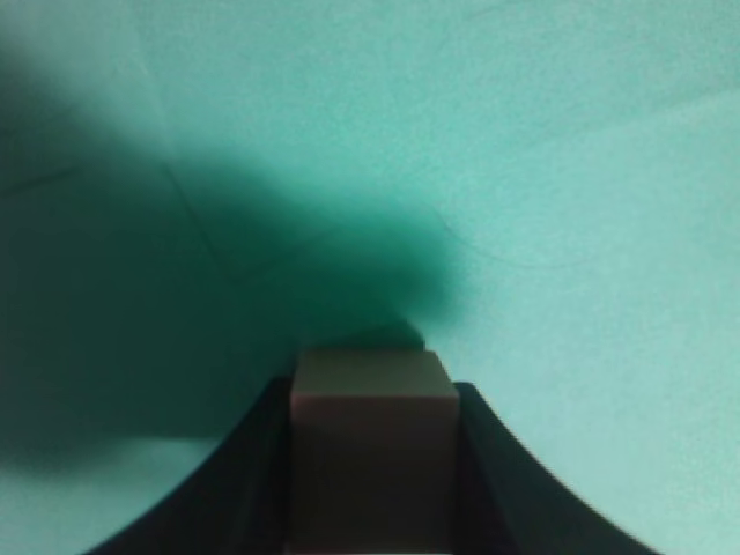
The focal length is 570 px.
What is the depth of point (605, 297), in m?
0.122
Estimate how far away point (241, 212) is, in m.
0.111
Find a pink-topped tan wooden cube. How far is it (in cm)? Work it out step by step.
Pixel: (374, 416)
Endpoints: (292, 451), (454, 452)
Size in the image = sqrt((454 - 292)**2 + (452 - 451)**2) = 162 px
Actual size ~ 2.8 cm
Distance from the camera = focal length * actual size / size in the image = 570 * 2.8 / 162 = 9.9 cm
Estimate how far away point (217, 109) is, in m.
0.106
